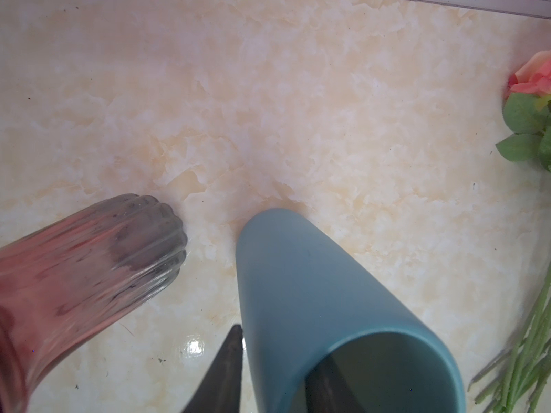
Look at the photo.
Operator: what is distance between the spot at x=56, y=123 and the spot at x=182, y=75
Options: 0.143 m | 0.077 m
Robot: 0.143 m
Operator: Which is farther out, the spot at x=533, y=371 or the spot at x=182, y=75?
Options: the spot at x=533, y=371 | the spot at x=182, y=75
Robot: the spot at x=533, y=371
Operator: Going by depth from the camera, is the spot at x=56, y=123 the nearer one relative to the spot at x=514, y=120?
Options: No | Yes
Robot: Yes
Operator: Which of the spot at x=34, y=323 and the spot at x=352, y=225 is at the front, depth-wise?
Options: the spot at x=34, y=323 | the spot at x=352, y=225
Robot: the spot at x=34, y=323
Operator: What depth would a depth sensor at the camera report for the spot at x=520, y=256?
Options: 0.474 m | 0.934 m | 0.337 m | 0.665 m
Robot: 0.337 m
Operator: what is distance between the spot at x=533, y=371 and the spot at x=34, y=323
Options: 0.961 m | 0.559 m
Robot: 0.559 m
